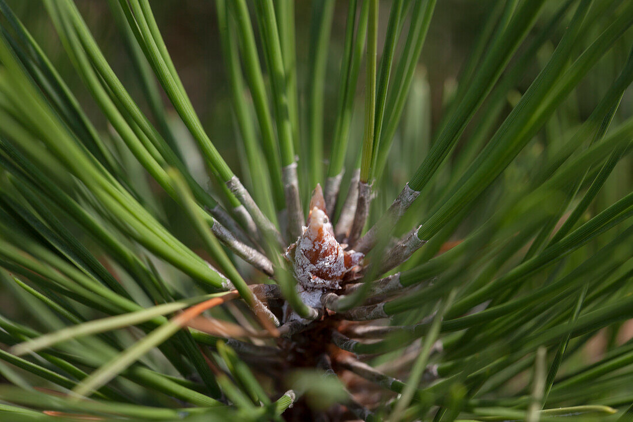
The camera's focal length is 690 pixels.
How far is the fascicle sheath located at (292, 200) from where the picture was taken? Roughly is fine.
10 centimetres
